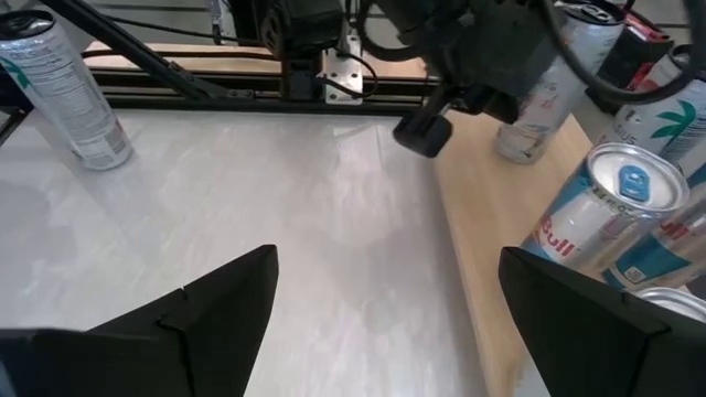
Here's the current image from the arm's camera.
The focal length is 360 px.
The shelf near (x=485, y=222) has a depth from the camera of thirty-five centimetres.
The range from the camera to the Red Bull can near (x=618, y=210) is twenty centimetres.
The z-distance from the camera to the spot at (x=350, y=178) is forty-three centimetres.
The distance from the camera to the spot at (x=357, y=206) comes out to forty centimetres.
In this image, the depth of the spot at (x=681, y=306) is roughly sixteen centimetres.
